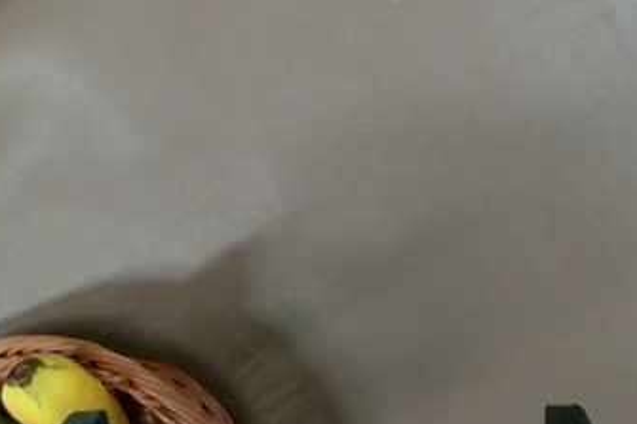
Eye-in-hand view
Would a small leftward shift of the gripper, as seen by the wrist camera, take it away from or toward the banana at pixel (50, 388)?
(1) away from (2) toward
2
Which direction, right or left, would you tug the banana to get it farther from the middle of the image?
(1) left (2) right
1
